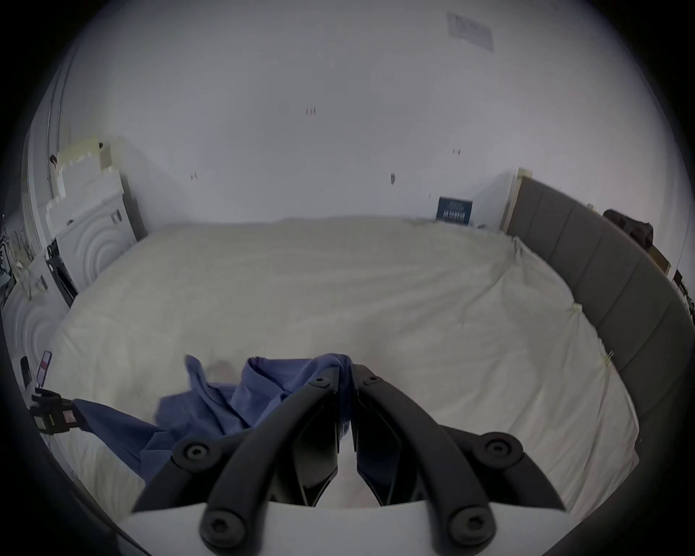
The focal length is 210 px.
Operator: How far off is the spot at pixel x=250, y=113 from whoever took this picture (inches)? A rough figure will do. Say it as you would aloud.
Robot: twenty-four inches
Operator: How far off is the spot at pixel x=468, y=219 from whoever took this picture (inches)? A rough figure will do. Say it as you would aloud.
Robot: thirty-four inches
Operator: How far off is the spot at pixel x=429, y=424 from whoever took this picture (inches)? A rough figure will do. Say it as you would aloud.
Robot: two inches
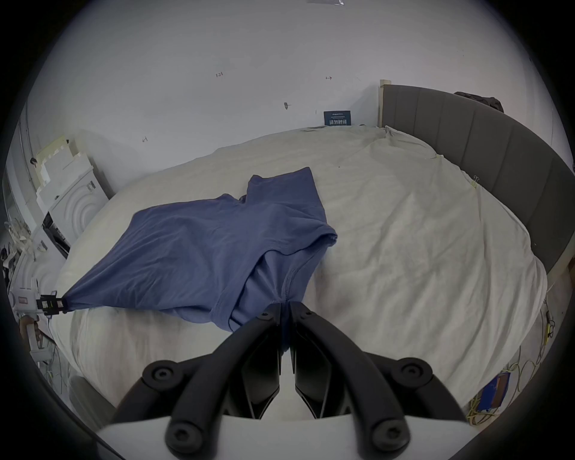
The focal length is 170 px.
Operator: How far off is the spot at pixel x=194, y=305 from whoever took this picture (inches)? A rough figure will do. Say it as you would aloud.
Robot: nine inches
Operator: How far off is the spot at pixel x=397, y=169 from whoever took this picture (inches)? A rough figure will do. Say it as you would aloud.
Robot: seventeen inches
Operator: How far off is the spot at pixel x=288, y=159 from whoever took this picture (inches)? A rough figure will do. Say it as you would aloud.
Robot: twenty-two inches
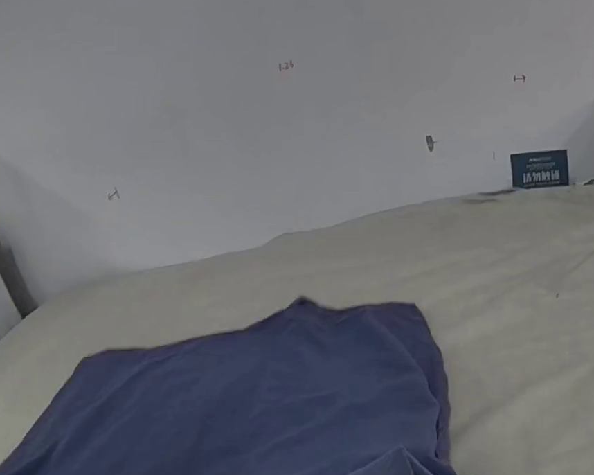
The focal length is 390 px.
Operator: How far off is the spot at pixel x=148, y=415 from whoever took this picture (inches)? A rough figure will do. Say it as you would aloud.
Robot: nineteen inches
Operator: How far off is the spot at pixel x=487, y=199 from whoever took this picture (inches)? A rough figure will do. Say it as you would aloud.
Robot: thirty-six inches
Operator: How far off is the spot at pixel x=576, y=374 from whoever took this picture (inches)? A rough figure will do. Say it as you would aloud.
Robot: twelve inches
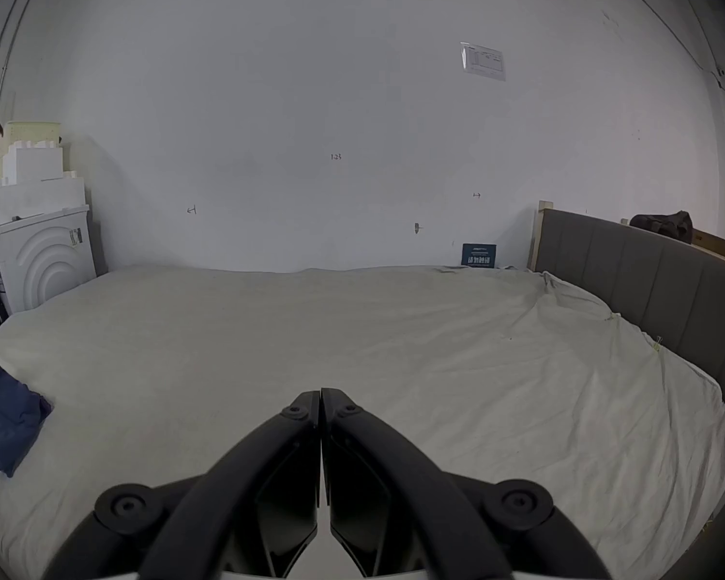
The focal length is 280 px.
Operator: How far off is the spot at pixel x=233, y=60 from whoever took this picture (inches)? A rough figure will do. Say it as you would aloud.
Robot: thirty-one inches
Operator: How far off is the spot at pixel x=303, y=176 from whoever took this picture (inches)? A rough figure will do. Say it as you would aloud.
Robot: forty inches
Operator: How far off is the spot at pixel x=355, y=76 from whoever took this picture (inches)? A rough figure will do. Say it as you would aloud.
Robot: thirty-five inches
